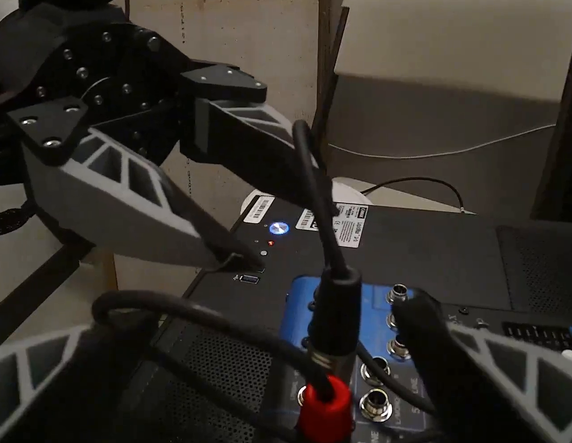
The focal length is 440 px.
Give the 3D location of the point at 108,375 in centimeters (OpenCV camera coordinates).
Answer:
(-3.8, 3.4, 9.1)

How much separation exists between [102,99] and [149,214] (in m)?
0.082

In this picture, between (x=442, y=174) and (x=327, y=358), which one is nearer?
(x=327, y=358)

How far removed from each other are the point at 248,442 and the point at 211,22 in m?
0.983

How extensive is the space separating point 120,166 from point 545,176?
27.04 inches

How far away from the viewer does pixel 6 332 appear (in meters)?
1.165

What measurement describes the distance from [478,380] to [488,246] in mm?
294

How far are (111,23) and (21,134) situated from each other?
0.064m

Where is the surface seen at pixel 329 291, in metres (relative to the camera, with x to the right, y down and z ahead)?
(0.012, 0.019, 0.117)

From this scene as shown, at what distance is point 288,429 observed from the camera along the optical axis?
16.6 centimetres

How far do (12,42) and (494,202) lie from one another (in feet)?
3.977

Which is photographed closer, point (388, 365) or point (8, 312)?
point (388, 365)

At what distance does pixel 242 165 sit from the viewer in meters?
0.177

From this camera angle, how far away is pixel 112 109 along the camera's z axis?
177mm

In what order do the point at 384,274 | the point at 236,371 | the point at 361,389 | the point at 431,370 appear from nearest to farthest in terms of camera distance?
the point at 431,370 → the point at 361,389 → the point at 236,371 → the point at 384,274

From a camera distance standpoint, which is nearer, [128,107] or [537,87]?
[128,107]

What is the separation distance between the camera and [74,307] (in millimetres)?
1286

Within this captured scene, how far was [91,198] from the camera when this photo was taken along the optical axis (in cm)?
12.2

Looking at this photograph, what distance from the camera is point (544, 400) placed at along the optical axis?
73 mm

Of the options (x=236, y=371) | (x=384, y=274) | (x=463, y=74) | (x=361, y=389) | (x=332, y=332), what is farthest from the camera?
(x=463, y=74)

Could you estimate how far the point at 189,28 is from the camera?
1005mm

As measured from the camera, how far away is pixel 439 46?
2.588 feet

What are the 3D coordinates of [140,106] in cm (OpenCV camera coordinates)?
(-6.4, -5.1, 18.6)
